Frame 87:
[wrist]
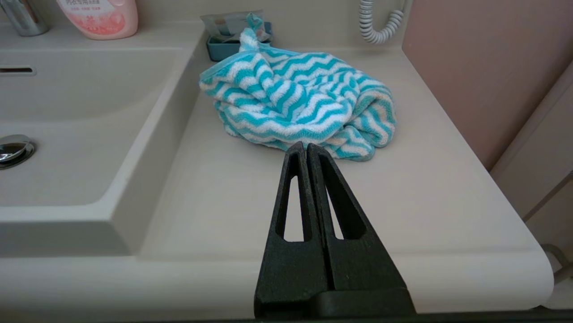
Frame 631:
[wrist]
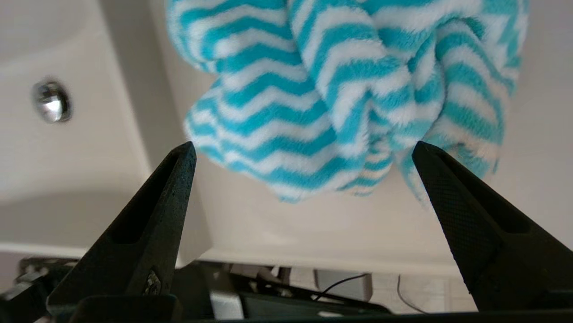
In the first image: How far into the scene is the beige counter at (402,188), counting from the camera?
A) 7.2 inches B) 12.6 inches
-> B
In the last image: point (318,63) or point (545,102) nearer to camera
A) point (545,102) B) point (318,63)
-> B
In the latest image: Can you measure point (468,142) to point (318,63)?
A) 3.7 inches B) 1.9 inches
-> A
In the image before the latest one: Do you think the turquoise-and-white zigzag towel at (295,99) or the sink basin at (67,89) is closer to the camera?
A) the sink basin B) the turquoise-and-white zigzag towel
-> B
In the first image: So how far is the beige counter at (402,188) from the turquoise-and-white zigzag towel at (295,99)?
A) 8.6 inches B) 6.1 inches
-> B
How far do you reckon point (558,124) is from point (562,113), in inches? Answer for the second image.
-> 0.3 inches.
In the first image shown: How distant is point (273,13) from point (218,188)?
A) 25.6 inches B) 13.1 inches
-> B
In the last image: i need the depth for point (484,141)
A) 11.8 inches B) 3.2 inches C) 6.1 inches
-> C
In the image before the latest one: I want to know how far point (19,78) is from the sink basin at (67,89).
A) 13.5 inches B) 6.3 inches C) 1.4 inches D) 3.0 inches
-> D
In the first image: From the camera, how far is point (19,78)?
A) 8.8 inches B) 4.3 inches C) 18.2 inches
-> C
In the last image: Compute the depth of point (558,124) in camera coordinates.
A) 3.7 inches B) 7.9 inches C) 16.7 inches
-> B
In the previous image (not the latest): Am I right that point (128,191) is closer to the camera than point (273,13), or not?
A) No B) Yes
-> B
